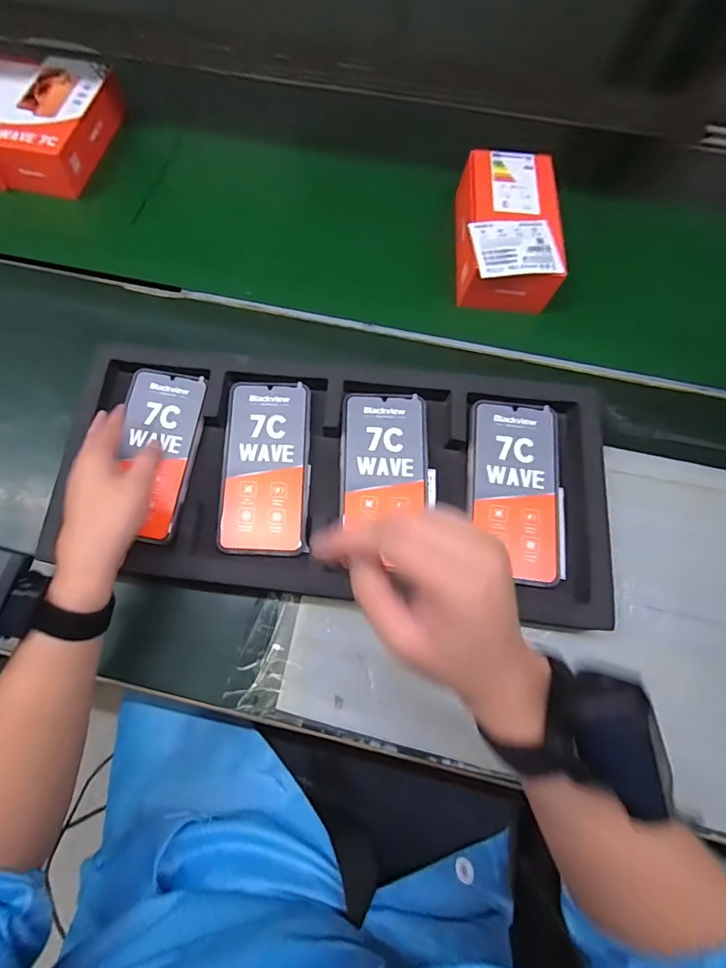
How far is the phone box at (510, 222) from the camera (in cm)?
53.2
